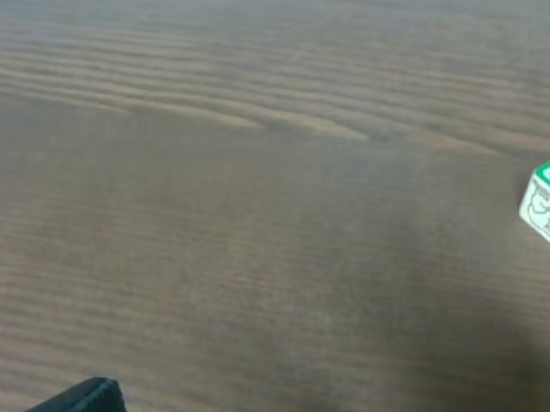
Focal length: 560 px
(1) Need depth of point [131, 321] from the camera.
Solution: about 25.1 cm
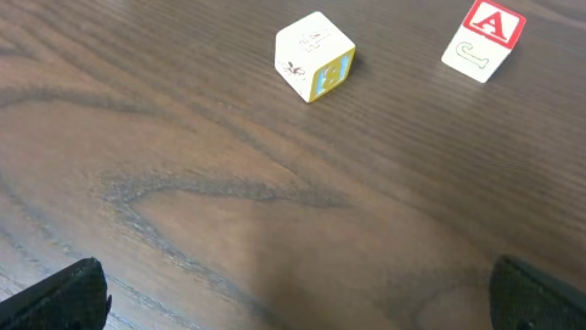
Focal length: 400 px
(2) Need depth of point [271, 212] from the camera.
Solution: about 19.2 cm
